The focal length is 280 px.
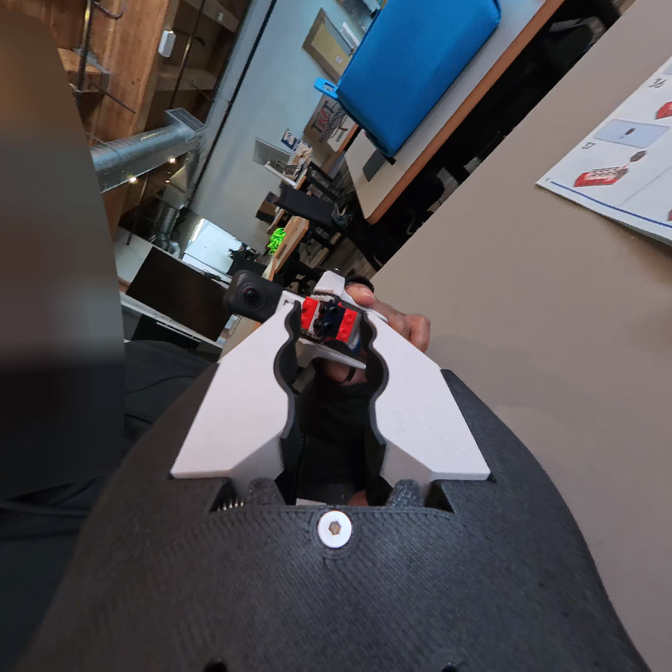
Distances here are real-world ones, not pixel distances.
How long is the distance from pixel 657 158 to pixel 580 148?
3.02 inches

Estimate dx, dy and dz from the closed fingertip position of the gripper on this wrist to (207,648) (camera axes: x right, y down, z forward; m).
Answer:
(-0.016, 0.057, -0.115)

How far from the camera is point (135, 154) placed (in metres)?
3.426

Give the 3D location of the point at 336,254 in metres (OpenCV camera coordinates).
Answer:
(0.007, -1.009, 3.510)

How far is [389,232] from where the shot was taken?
125.4 centimetres

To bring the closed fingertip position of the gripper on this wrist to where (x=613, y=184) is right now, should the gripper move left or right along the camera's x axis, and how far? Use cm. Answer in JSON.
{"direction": "right", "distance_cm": 22.3}

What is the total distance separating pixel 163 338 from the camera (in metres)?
3.311

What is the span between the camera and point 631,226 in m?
0.199

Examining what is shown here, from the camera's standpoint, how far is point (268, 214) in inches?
174.01

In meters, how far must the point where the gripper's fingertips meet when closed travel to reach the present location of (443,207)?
0.355

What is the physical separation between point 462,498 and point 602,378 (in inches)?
7.21

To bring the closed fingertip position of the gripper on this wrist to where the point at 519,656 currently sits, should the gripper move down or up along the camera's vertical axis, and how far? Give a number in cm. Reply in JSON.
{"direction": "down", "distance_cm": 5.8}

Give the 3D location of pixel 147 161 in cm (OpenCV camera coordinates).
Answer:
(-248.8, -230.7, 372.8)

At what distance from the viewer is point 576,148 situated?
0.269 m

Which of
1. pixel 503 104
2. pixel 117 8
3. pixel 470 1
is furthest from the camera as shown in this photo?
pixel 117 8

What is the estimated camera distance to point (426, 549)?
0.048 m

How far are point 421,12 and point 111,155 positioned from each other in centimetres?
376.7

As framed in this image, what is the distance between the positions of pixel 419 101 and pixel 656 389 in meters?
1.004

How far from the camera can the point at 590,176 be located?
24.5cm

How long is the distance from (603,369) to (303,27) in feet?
22.855

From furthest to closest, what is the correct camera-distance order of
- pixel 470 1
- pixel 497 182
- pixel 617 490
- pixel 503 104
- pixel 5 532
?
pixel 503 104 → pixel 470 1 → pixel 497 182 → pixel 5 532 → pixel 617 490

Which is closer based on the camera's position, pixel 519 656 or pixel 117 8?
pixel 519 656

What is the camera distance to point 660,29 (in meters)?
0.255

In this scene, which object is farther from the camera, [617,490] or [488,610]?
[617,490]

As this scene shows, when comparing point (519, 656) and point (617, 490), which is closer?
point (519, 656)

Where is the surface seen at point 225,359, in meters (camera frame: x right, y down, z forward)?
(-0.038, 0.008, 0.096)
